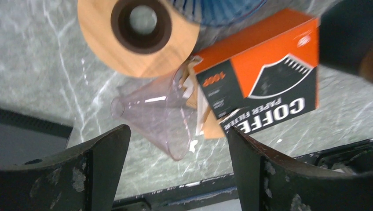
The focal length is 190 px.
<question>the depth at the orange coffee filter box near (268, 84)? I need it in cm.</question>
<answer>21.9 cm</answer>
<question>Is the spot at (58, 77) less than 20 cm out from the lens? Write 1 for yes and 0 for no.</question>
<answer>0</answer>
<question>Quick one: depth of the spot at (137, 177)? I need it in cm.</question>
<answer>39.0 cm</answer>
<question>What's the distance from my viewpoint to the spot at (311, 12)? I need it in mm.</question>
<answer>234 mm</answer>
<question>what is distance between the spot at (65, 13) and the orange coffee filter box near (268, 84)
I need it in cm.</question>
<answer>23.6 cm</answer>
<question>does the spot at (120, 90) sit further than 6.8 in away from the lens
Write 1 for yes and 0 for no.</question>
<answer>1</answer>
